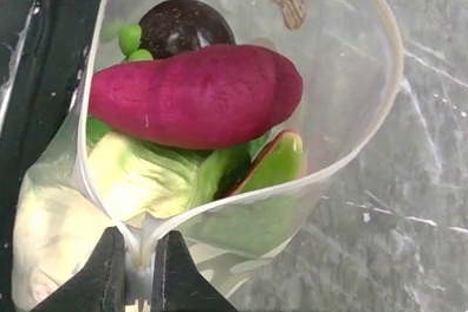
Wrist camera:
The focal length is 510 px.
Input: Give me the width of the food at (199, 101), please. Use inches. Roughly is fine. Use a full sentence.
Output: From the image, the width of the food at (199, 101) is estimated at 2 inches.
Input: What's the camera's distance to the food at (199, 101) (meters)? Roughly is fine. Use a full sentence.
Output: Seen from the camera, the food at (199, 101) lies at a depth of 0.24 meters.
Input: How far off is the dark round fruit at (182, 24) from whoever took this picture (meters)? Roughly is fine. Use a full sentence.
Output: The camera is separated from the dark round fruit at (182, 24) by 0.28 meters.
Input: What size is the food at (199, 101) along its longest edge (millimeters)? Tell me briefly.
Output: The estimated length of the food at (199, 101) is 104 millimeters.
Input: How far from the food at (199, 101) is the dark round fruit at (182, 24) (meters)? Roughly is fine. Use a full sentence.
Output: The vector from the dark round fruit at (182, 24) to the food at (199, 101) has a length of 0.06 meters.
